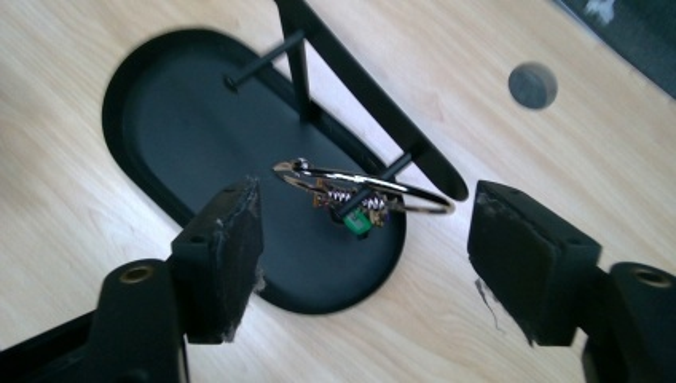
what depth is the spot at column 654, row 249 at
approximately 13.0 inches
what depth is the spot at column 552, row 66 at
approximately 13.8 inches
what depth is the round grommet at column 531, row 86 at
approximately 13.7 inches
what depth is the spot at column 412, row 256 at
approximately 12.6 inches
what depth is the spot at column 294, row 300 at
approximately 12.2 inches
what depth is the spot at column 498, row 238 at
approximately 3.4 inches
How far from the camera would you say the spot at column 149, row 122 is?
approximately 12.9 inches
